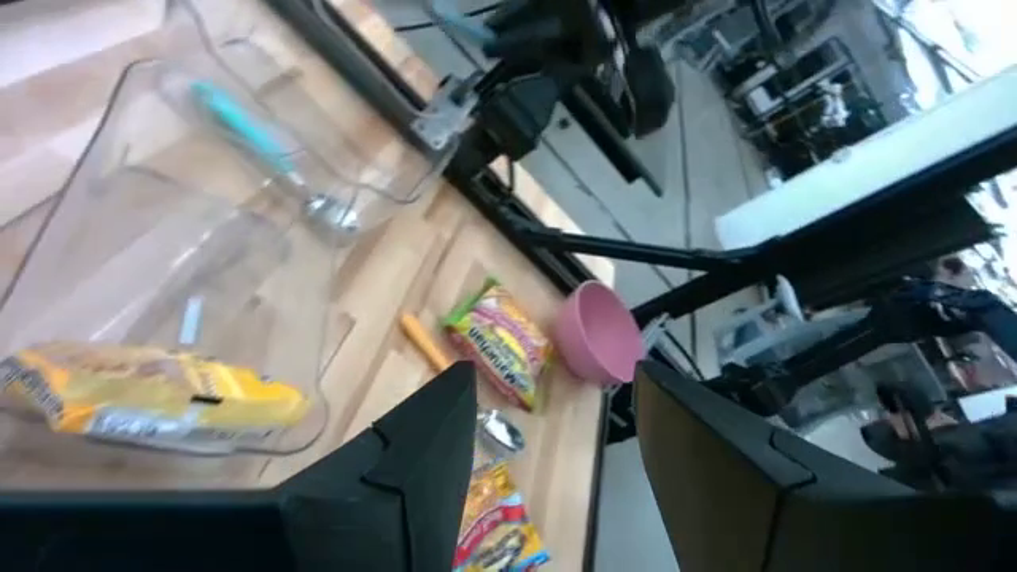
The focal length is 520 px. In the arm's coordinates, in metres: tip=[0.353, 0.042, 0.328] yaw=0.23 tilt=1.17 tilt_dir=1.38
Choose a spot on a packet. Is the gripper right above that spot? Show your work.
Packet: at (151, 391)
Where the gripper would land: (135, 568)
Offset right in the picture ≈ -0.046 m, after correcting for the viewing angle (in raw pixels, the point is right of the landing spot)
Offset up in the picture ≈ 0.060 m
Picture right, in the arm's axes = (cos(yaw), sin(yaw)) = (cos(0.23), sin(0.23)) = (0.974, 0.228)
Picture up, in the arm's axes = (-sin(yaw), cos(yaw)) = (-0.228, 0.974)
Move = offset right * picture right + offset up * picture up = -0.046 * (0.974, 0.228) + 0.060 * (-0.228, 0.974) = (-0.058, 0.048) m
New position = tip + move = (0.353, 0.042) + (-0.058, 0.048) = (0.295, 0.090) m
Length of the move = sqrt((-0.058)^2 + 0.048^2) = 0.075 m
Lined up (within 0.02 m)? 0.075 >= 0.02, so no
